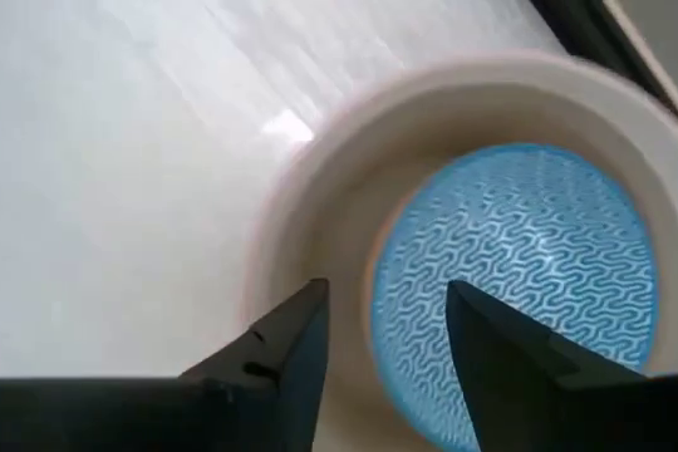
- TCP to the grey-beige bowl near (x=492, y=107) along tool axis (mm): 79
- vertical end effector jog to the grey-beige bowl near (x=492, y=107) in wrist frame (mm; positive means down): -43
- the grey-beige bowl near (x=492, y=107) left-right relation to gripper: right
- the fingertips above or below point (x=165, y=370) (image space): above
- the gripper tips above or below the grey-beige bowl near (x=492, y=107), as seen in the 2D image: below
